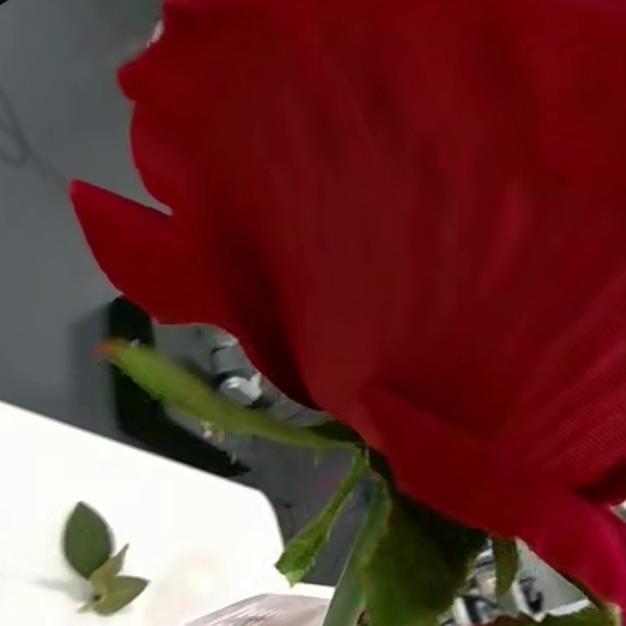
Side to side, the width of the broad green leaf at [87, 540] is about 5.0 centimeters.
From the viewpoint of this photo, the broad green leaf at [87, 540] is 57.3 centimeters away.
